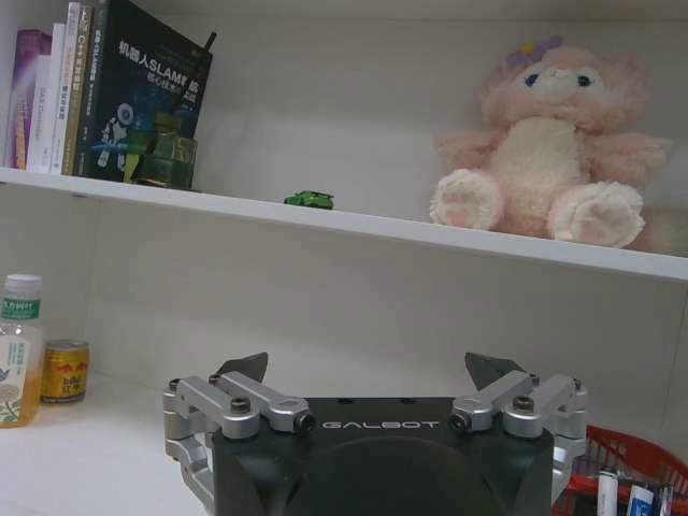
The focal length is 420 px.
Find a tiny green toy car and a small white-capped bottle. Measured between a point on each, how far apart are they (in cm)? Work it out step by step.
Tiny green toy car: at (312, 199), depth ≈ 48.3 cm
Small white-capped bottle: at (19, 327), depth ≈ 56.4 cm
Offset across the image ≈ 43.0 cm
Depth offset = 56.4 − 48.3 = 8.1 cm
Total distance = √(offset across the image² + depth offset²) = √(43.0² + 8.1²) = 43.8 cm
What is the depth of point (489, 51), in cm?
60.7
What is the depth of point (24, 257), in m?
0.663
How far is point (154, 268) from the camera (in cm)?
75.9
